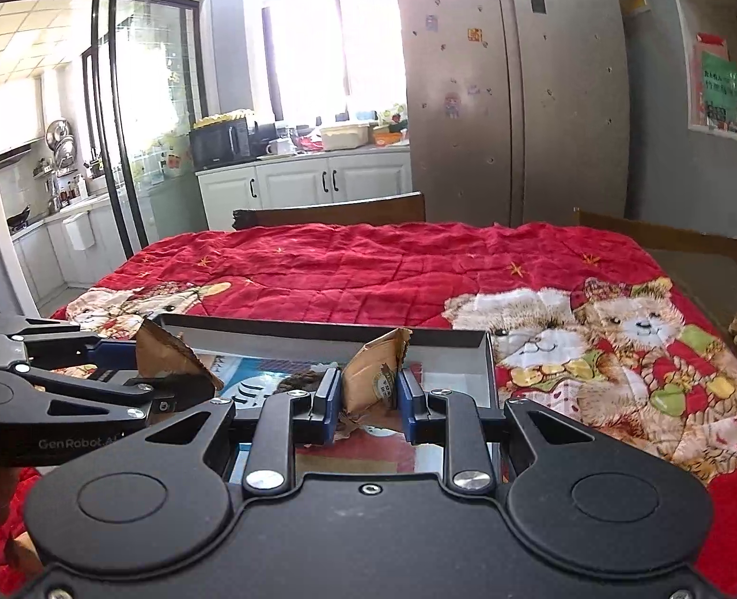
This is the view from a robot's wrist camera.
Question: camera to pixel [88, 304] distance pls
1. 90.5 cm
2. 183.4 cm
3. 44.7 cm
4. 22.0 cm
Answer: 3

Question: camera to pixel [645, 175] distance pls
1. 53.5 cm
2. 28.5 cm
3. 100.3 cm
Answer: 3

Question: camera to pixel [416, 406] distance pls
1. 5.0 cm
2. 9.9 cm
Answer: 2

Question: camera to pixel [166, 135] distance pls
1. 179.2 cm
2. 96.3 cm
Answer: 1

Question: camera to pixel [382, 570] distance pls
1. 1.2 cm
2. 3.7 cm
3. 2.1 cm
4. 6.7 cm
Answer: 2

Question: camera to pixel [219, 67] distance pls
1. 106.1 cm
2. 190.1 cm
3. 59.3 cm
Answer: 2

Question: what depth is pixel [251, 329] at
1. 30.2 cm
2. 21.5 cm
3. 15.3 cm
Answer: 1

